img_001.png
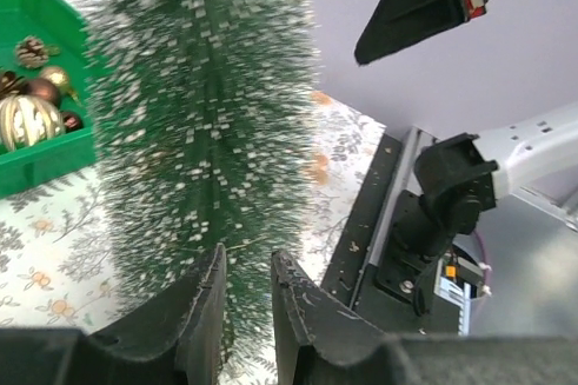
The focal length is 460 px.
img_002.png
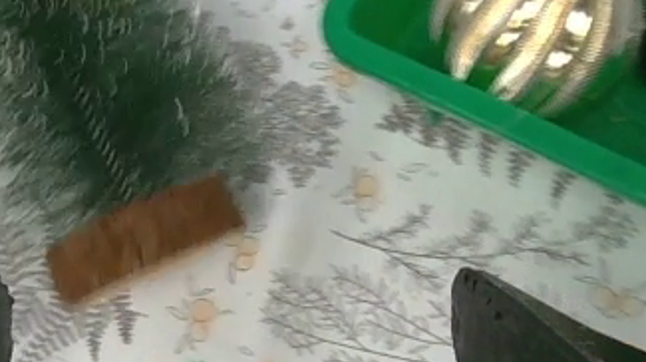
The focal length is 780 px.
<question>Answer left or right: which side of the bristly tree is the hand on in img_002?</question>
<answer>right</answer>
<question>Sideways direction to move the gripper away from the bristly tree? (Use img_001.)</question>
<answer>right</answer>
